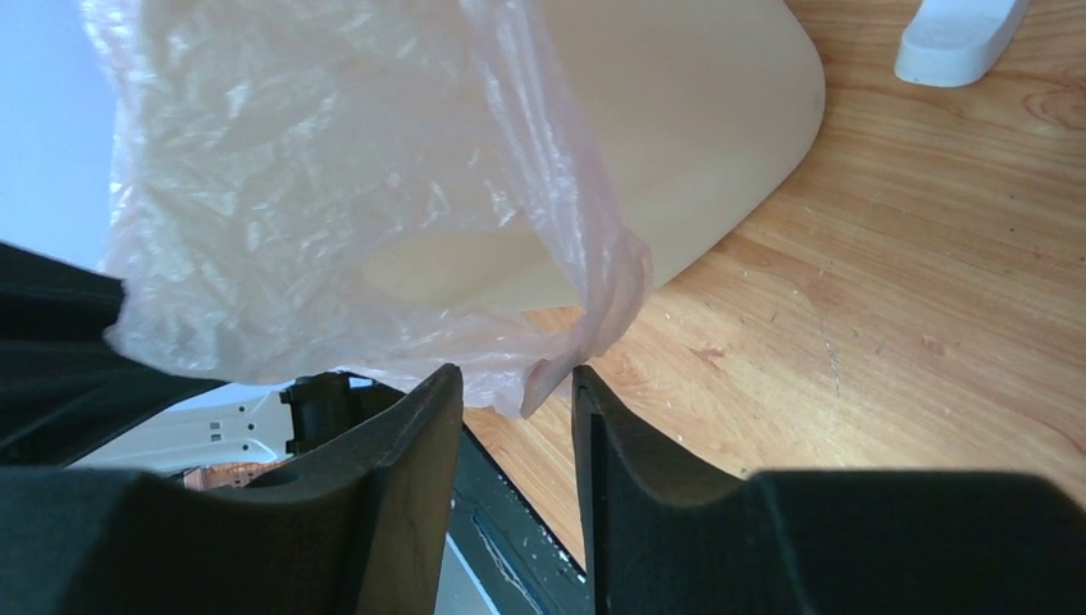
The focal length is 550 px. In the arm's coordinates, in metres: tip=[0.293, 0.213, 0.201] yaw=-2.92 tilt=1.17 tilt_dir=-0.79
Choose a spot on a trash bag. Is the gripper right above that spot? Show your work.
Trash bag: pixel (352, 140)
Where the gripper would land: (539, 375)
Error right in the picture ≈ -0.017 m
Error up in the picture ≈ 0.060 m
Picture right, in the arm's axes = (cos(yaw), sin(yaw)) = (cos(-2.92), sin(-2.92)) = (-0.976, -0.220)
Picture up, in the arm's axes = (-sin(yaw), cos(yaw)) = (0.220, -0.976)
Move = error right × picture right + error up × picture up = -0.017 × (-0.976, -0.220) + 0.060 × (0.220, -0.976) = (0.030, -0.055) m
New position = tip + move = (0.293, 0.213) + (0.030, -0.055) = (0.323, 0.158) m
Length of the move = √(0.030² + (-0.055)²) = 0.063 m
Lined up (within 0.02 m)? 0.063 ≥ 0.02, so no
